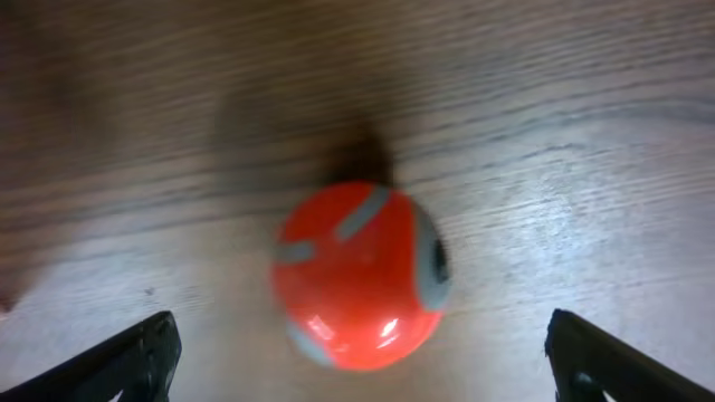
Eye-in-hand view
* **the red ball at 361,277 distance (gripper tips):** 1.5 centimetres.
